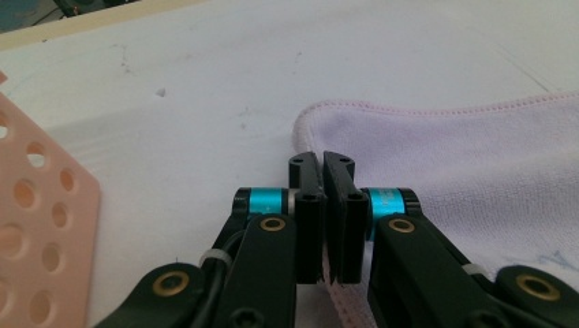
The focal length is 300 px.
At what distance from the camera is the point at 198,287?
55 mm

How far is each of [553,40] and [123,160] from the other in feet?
0.797

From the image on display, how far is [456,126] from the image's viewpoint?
0.125 meters

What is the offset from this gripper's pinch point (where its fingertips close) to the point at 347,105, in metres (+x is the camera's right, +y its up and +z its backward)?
(0.016, 0.034, -0.020)

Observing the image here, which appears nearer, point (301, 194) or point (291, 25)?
point (301, 194)

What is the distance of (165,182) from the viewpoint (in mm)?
136

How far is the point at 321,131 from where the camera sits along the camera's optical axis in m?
0.123

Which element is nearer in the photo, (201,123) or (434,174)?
(434,174)

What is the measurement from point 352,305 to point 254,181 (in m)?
0.068

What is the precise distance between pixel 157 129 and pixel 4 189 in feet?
0.250

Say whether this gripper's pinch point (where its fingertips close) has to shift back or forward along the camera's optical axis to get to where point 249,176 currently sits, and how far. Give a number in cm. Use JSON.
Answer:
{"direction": "forward", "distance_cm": 2.0}

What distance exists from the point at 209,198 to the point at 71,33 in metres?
0.191

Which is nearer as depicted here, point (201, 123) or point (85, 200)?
point (85, 200)

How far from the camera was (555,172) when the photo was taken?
98mm

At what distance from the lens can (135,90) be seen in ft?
0.572

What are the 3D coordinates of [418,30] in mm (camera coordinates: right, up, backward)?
(80, 83, -183)

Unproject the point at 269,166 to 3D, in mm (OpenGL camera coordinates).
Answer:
(-9, -1, -136)

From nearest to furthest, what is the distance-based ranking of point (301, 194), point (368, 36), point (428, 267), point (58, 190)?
point (428, 267)
point (301, 194)
point (58, 190)
point (368, 36)

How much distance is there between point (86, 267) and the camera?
11.0 cm

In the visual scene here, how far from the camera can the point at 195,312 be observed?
0.172 ft

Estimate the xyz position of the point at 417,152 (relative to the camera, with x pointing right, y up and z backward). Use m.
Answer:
(0.051, 0.005, -0.118)

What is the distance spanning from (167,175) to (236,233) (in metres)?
0.077

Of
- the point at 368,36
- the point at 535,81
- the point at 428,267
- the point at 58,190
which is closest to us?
the point at 428,267

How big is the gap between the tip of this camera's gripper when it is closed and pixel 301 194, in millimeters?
35

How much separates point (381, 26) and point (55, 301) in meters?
0.210

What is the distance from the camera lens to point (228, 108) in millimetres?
159

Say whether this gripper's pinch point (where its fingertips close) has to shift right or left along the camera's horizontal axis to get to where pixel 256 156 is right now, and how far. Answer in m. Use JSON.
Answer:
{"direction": "left", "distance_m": 0.025}
